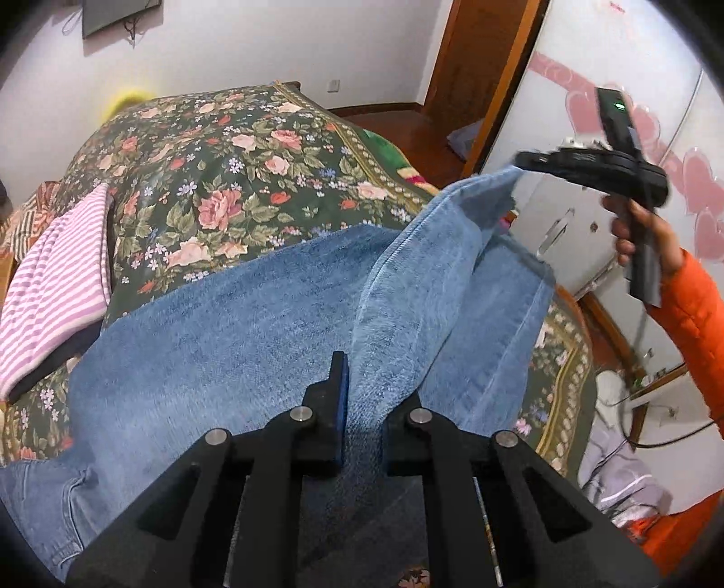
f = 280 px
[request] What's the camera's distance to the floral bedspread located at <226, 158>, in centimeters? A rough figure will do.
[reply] Approximately 31 centimeters.
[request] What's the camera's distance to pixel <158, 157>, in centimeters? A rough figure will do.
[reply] Approximately 34 centimeters.
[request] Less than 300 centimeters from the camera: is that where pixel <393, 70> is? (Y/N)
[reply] Y.
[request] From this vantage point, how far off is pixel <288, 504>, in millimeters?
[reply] Approximately 46 millimeters.
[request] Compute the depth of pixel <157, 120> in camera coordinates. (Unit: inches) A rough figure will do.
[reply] Approximately 16 inches.
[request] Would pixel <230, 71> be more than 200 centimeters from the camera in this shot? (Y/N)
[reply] N.
